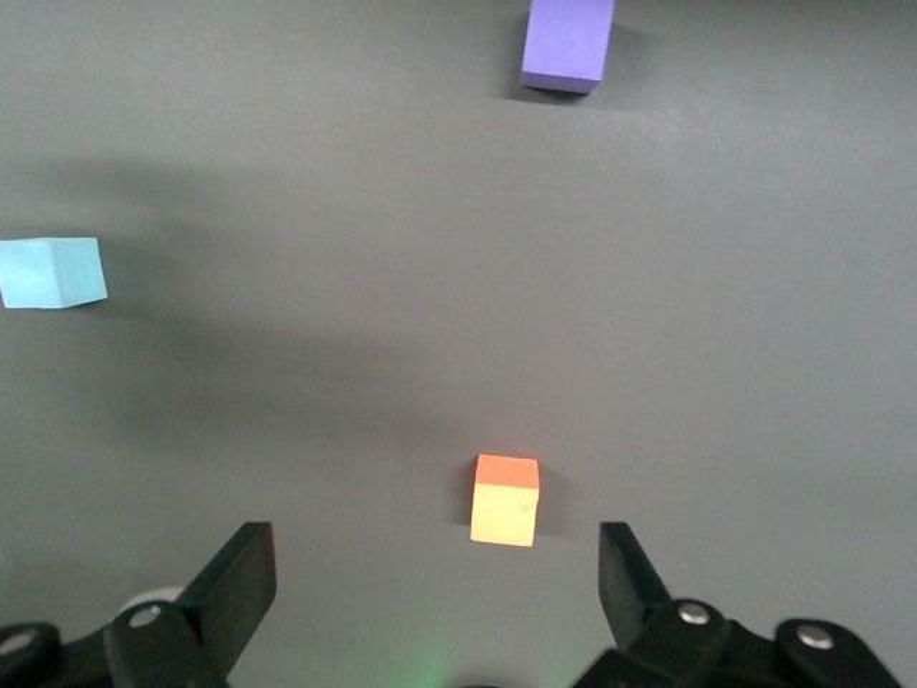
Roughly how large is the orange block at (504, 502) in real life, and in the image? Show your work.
Physical size ≈ 8.4 cm
Edges: (501, 543), (509, 456)
Size in pixels = √((509 - 501)² + (543 - 456)²) = 87 px
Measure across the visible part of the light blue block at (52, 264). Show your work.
Physical size ≈ 6.4 cm
Edges: (52, 238), (54, 308)
Size in pixels = √((54 - 52)² + (308 - 238)²) = 70 px
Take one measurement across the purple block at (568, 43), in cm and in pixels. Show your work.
Physical size ≈ 6.3 cm
Edges: (525, 37), (607, 49)
Size in pixels = √((607 - 525)² + (49 - 37)²) = 83 px
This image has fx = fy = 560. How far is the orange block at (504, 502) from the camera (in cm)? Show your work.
Depth = focal length · physical size / size in pixels = 560 · 8.4 / 87 = 54.1 cm
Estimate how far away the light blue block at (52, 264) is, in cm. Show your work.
Depth = focal length · physical size / size in pixels = 560 · 6.4 / 70 = 51.2 cm
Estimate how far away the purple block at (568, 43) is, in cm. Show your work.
Depth = focal length · physical size / size in pixels = 560 · 6.3 / 83 = 42.5 cm
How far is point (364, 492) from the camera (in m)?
0.594
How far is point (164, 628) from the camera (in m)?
0.105
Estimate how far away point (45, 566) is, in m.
0.653
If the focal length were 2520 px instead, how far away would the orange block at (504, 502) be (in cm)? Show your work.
Depth = focal length · physical size / size in pixels = 2520 · 8.4 / 87 = 243.3 cm
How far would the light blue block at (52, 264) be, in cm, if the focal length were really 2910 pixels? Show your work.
Depth = focal length · physical size / size in pixels = 2910 · 6.4 / 70 = 266.1 cm
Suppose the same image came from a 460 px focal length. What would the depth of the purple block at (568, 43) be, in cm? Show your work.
Depth = focal length · physical size / size in pixels = 460 · 6.3 / 83 = 34.9 cm
